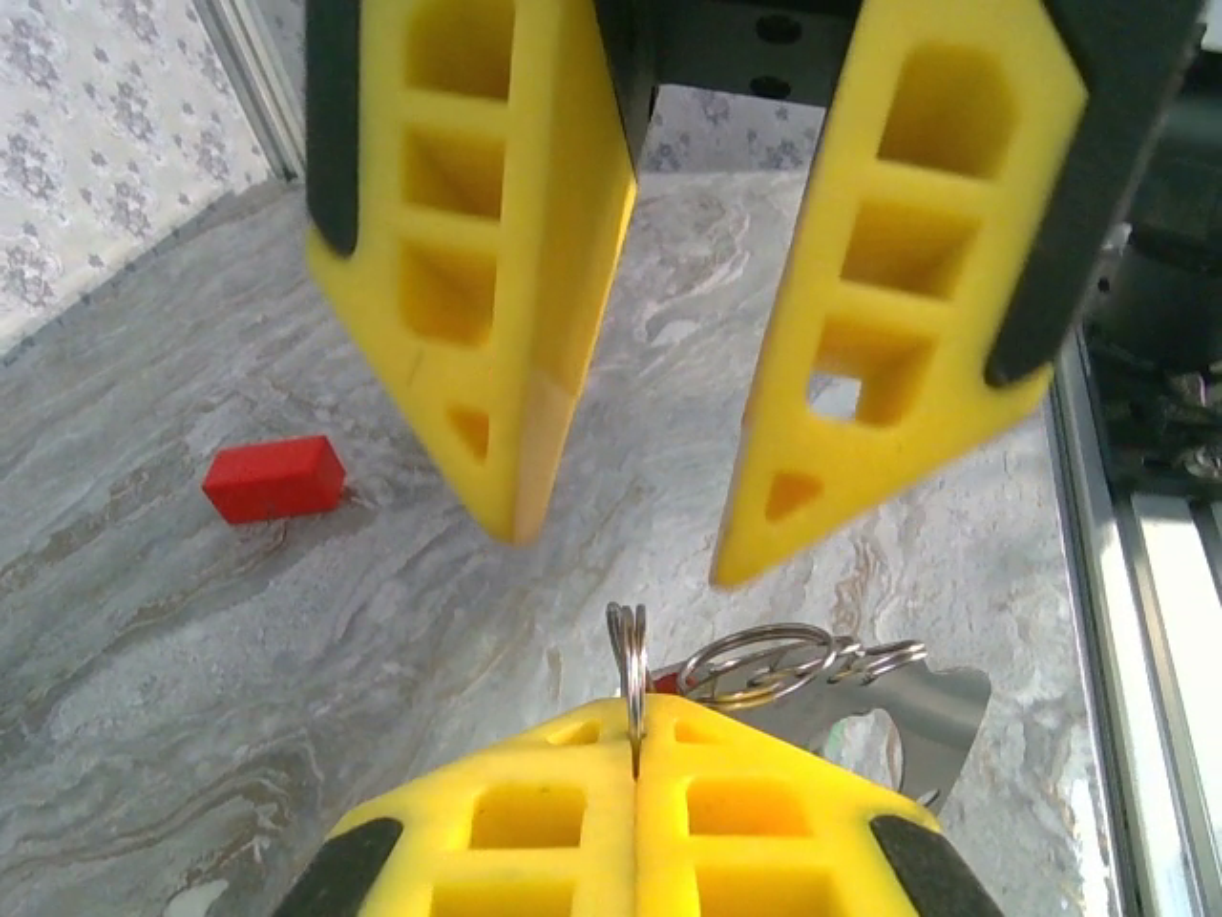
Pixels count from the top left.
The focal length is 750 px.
| the plain red block at pixel 277,478 - width | 4.1 centimeters |
| the plain red block at pixel 277,478 distance from lens | 37.5 centimeters |
